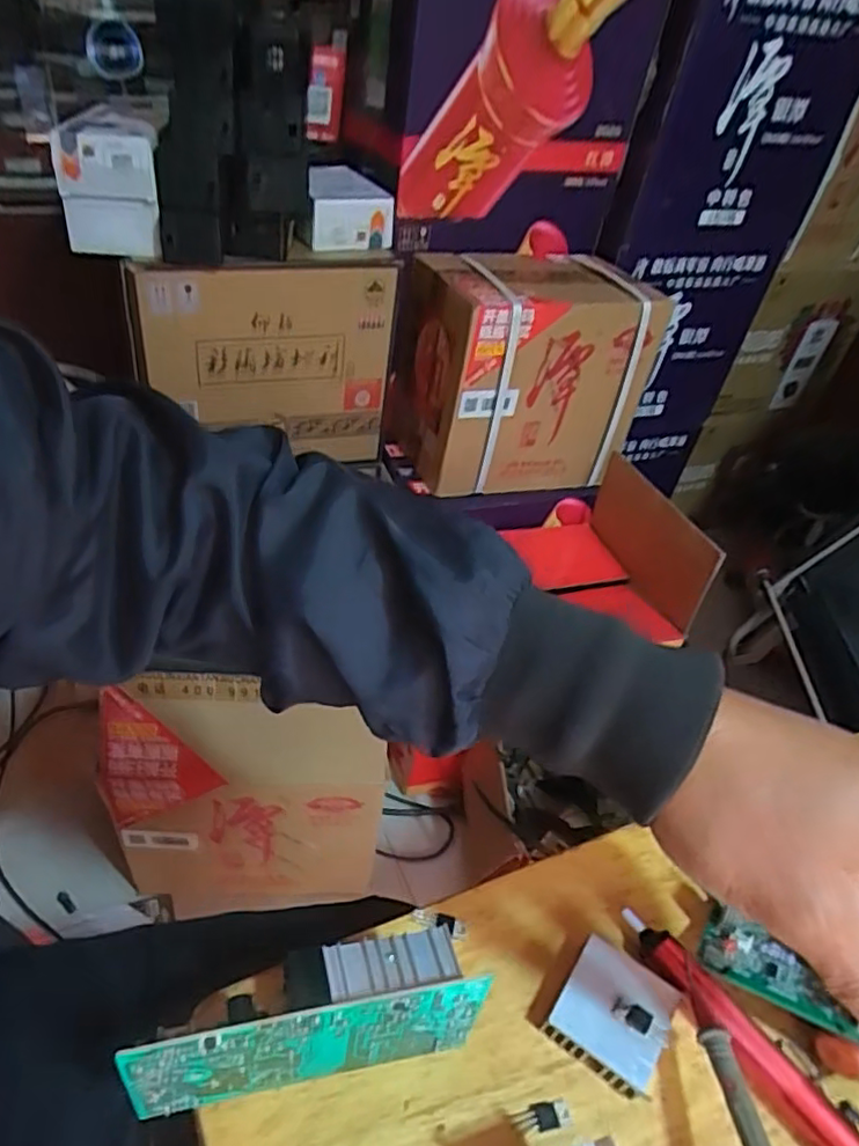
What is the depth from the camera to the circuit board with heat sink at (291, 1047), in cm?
29.3
